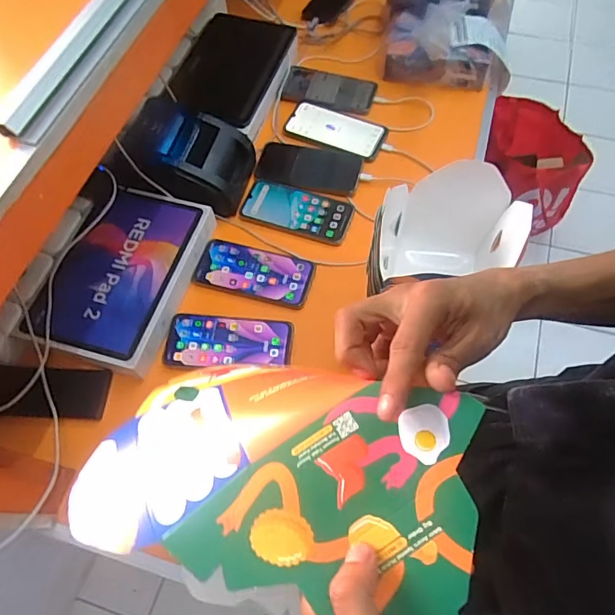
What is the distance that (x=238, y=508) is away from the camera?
25.0cm

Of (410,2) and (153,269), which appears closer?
(153,269)

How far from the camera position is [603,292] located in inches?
13.47

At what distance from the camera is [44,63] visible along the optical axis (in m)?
0.41

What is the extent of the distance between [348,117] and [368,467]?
2.348 feet

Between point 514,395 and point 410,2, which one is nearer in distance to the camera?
point 514,395

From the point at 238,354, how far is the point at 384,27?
28.41 inches

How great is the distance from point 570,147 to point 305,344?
5.299ft

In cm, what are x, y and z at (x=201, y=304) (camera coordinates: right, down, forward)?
(-15.3, -0.4, 67.1)

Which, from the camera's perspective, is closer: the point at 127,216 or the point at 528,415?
the point at 528,415

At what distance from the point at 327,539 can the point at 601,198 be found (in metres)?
2.24

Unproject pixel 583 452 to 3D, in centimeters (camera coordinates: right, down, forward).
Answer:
(18.7, 9.9, 31.0)

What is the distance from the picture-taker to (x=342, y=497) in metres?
0.24

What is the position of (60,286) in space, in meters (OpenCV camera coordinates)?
(-0.337, -0.028, 0.636)

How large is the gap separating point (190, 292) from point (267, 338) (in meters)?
0.14

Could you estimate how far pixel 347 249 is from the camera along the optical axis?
0.70 m

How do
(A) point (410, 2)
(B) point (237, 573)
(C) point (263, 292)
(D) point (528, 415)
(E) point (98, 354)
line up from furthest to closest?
(A) point (410, 2) → (C) point (263, 292) → (E) point (98, 354) → (D) point (528, 415) → (B) point (237, 573)

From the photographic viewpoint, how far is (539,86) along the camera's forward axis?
8.005ft

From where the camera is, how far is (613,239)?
2.07 metres

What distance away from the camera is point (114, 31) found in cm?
45.4

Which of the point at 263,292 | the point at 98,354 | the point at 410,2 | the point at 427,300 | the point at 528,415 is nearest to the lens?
the point at 427,300

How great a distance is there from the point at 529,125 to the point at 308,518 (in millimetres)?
1860

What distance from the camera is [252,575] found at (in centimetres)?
23.3
